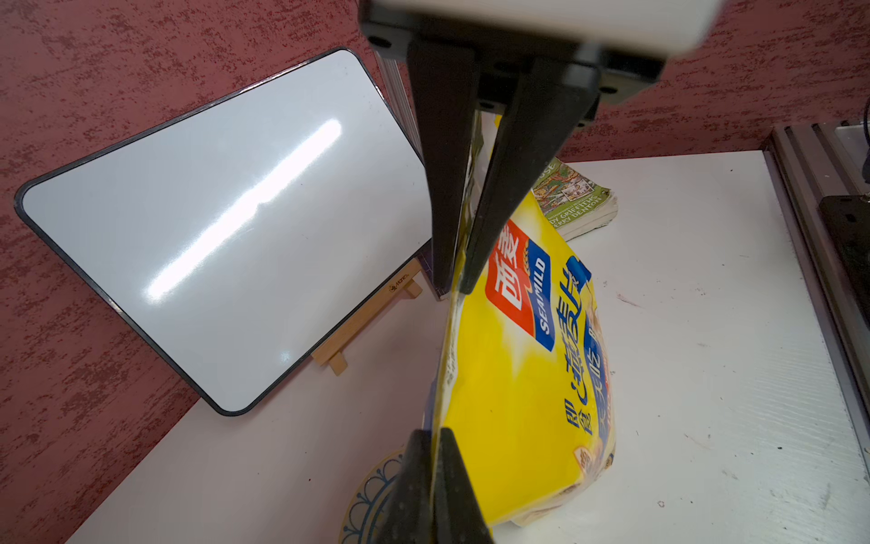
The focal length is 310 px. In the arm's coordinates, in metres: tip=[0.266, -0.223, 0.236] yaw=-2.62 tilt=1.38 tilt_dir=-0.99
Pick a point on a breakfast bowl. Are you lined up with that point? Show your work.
Breakfast bowl: pixel (369, 494)
Spot straight below the gripper: below the picture
Gap right in the picture ≈ -0.114 m
Gap up in the picture ≈ 0.051 m
Picture right, in the arm's axes = (cos(yaw), sin(yaw)) = (cos(-2.62), sin(-2.62)) = (-0.867, -0.498)
Picture up, in the arm's axes = (-sin(yaw), cos(yaw)) = (0.498, -0.867)
Move = gap right × picture right + gap up × picture up = -0.114 × (-0.867, -0.498) + 0.051 × (0.498, -0.867) = (0.124, 0.013) m
Goal = tip + move = (0.266, -0.223) + (0.124, 0.013) = (0.390, -0.210) m
Distance to move = √(0.124² + 0.013²) = 0.125 m
Lined up (within 0.02 m)? 0.125 ≥ 0.02, so no
